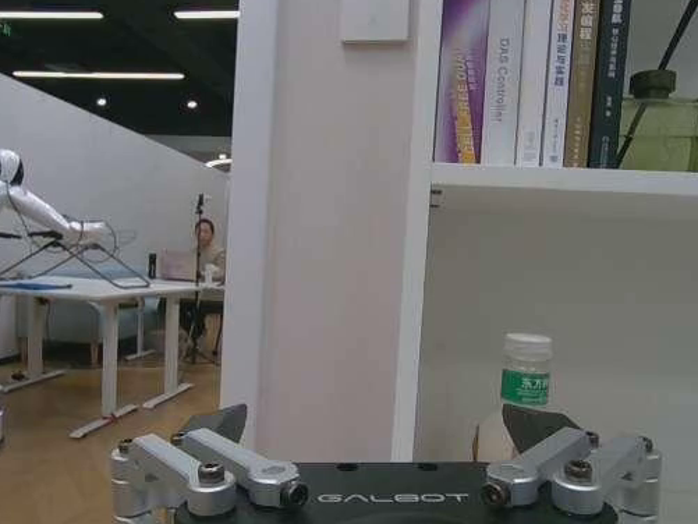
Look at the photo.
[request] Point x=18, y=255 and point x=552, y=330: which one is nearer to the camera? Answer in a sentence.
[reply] Point x=552, y=330 is closer.
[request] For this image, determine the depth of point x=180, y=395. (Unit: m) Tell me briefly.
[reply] Depth: 3.65 m.
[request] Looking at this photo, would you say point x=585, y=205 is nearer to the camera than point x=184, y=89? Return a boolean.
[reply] true
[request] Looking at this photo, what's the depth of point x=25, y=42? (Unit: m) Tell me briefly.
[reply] Close to 6.63 m.
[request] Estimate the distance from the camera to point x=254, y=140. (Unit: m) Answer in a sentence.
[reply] It's about 0.73 m away.
